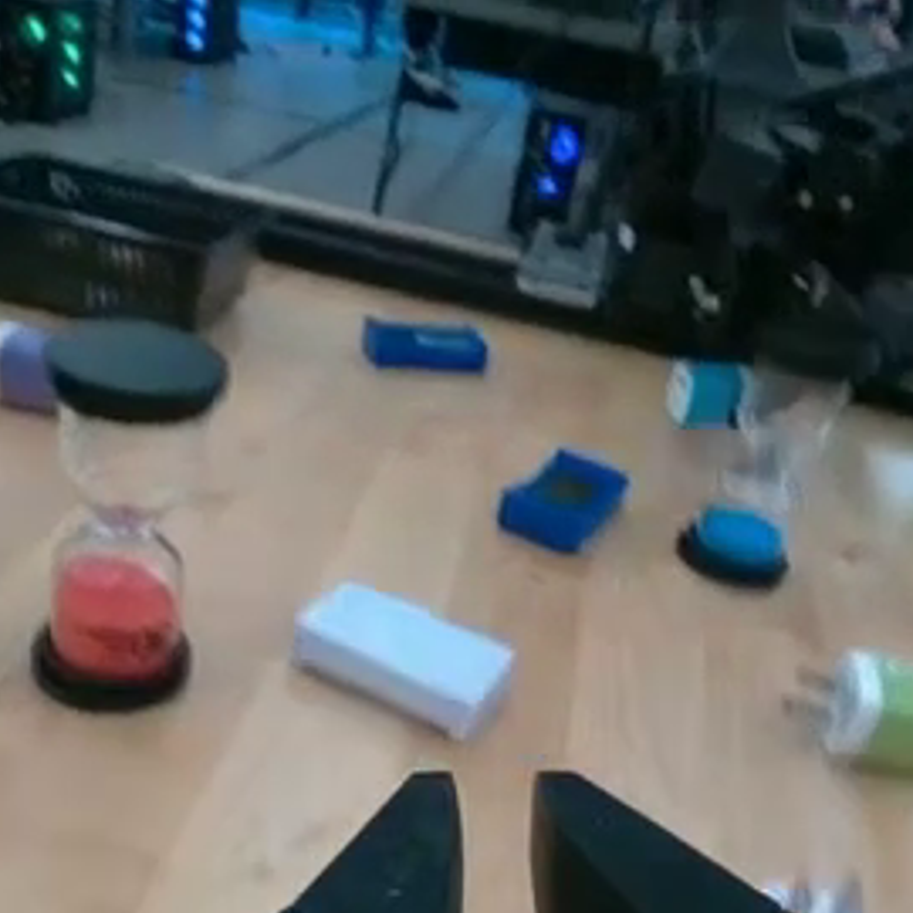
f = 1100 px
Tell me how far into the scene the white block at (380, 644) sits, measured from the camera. From the lens, the white block at (380, 644) is about 13.0 inches away.
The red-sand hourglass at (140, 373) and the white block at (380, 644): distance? The distance of the red-sand hourglass at (140, 373) from the white block at (380, 644) is about 4.4 inches.
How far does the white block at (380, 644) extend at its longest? The estimate for the length of the white block at (380, 644) is 2.5 inches.
